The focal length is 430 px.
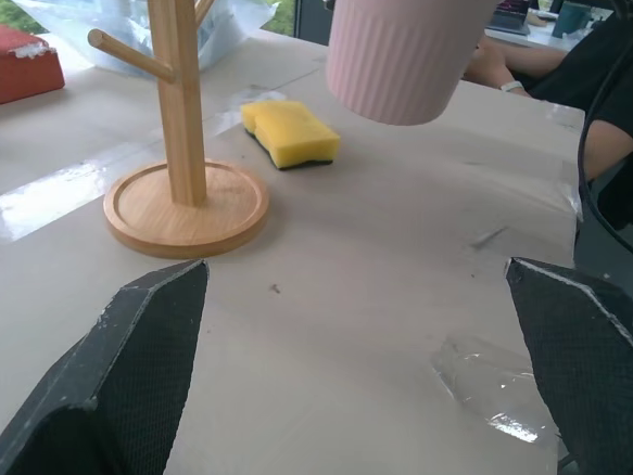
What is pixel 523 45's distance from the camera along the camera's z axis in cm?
116.9

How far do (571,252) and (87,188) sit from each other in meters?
0.39

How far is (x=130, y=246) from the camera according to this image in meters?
0.29

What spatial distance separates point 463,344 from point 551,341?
18.2cm

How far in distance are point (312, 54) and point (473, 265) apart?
20.24 inches

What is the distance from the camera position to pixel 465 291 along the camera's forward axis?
0.956 feet

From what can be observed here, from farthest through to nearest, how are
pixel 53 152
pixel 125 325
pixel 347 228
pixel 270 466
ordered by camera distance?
pixel 53 152 > pixel 347 228 > pixel 270 466 > pixel 125 325

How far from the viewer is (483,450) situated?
201 mm

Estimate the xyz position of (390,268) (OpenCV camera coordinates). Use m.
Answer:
(0.052, 0.022, 0.302)

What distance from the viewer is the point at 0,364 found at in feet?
0.68

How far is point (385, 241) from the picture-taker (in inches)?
12.86

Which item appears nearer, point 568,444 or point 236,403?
point 568,444

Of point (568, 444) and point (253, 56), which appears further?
point (253, 56)

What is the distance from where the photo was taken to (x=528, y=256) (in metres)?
0.33

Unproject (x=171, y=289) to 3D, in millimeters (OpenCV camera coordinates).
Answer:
(-27, 10, 79)

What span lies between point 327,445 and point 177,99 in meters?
0.22

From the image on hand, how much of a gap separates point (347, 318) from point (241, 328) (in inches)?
2.51

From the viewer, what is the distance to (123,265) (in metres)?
0.27

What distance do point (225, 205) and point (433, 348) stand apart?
181 mm

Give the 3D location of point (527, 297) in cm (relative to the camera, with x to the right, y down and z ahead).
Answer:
(4.7, 1.3, 9.4)

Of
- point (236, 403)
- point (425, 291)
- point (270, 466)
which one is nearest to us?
point (270, 466)

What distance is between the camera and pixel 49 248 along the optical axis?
0.912 ft

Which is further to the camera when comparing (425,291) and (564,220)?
(564,220)
